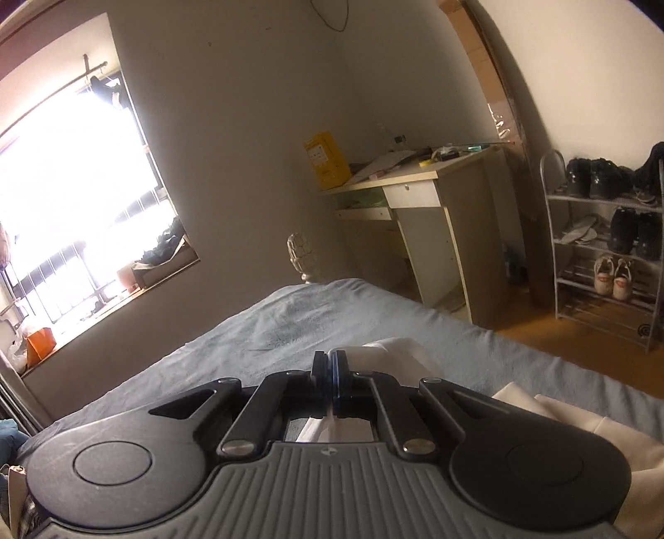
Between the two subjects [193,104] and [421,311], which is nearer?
[421,311]

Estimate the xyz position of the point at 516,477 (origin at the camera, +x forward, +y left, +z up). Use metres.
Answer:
(0.042, -0.035, -0.036)

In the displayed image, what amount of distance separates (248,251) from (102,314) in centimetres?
93.8

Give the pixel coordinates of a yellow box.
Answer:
[326, 160]

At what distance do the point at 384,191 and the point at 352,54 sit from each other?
3.170ft

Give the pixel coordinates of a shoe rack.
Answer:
(605, 245)

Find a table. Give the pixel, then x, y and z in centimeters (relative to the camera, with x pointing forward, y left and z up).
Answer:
[414,195], at (102.4, -28.9, 31.5)

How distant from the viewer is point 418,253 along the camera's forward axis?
129.1 cm

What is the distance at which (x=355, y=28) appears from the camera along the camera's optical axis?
125.6 centimetres

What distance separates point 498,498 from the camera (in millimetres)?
39

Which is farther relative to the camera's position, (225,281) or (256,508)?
(225,281)

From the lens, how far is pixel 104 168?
1.671m

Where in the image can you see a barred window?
[75,199]

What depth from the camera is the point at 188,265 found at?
1.434m

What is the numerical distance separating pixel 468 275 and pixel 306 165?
3.186 feet

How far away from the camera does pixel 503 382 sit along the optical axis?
0.346 meters

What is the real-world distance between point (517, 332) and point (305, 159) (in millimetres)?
1298

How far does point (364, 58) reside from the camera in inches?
52.92

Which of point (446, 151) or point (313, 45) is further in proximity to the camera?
point (313, 45)

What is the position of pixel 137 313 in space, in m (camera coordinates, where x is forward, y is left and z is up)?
(1.348, 0.980, -0.140)

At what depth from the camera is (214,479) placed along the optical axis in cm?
4.6
